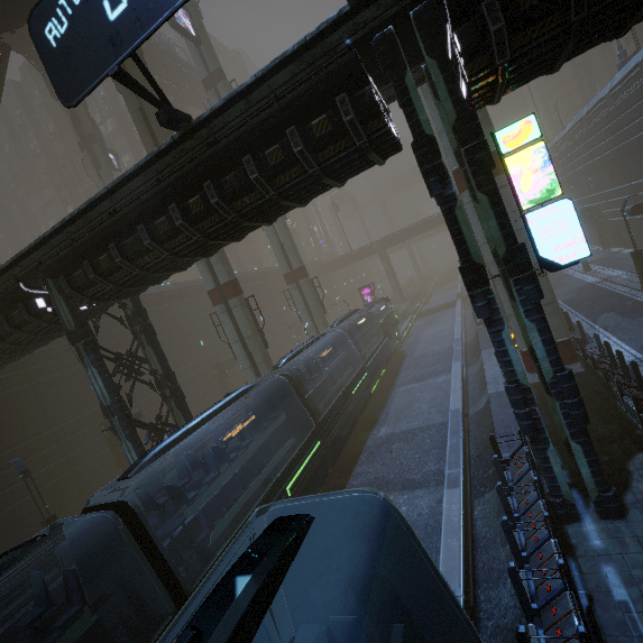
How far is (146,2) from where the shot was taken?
6438mm

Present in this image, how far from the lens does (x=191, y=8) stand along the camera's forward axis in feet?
97.9

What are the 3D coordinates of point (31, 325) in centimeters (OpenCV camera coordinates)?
(-1098, 16, 1391)

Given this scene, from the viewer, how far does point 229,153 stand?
8938mm

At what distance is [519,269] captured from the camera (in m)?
7.66

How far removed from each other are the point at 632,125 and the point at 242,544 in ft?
116

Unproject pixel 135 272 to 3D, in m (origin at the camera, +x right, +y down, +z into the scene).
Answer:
(-5.93, -1.58, 11.57)

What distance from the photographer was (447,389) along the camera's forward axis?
865 inches

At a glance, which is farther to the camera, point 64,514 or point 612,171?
point 612,171

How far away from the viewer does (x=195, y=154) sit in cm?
970

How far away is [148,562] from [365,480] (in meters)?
9.96

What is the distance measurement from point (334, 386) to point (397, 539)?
14590 millimetres

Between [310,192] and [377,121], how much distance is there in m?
2.86

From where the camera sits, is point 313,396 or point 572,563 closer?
point 572,563

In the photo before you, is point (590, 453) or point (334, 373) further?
point (334, 373)

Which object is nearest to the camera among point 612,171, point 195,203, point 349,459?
point 195,203

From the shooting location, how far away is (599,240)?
37.4 metres

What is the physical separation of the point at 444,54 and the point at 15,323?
16619mm

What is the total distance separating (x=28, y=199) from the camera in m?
69.7

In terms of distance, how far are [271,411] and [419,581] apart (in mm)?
10836

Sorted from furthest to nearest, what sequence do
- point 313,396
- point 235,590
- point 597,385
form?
point 313,396
point 597,385
point 235,590

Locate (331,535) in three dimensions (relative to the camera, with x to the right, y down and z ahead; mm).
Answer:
(142, 2914, 4937)

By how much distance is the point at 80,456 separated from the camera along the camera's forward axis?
78.1 feet
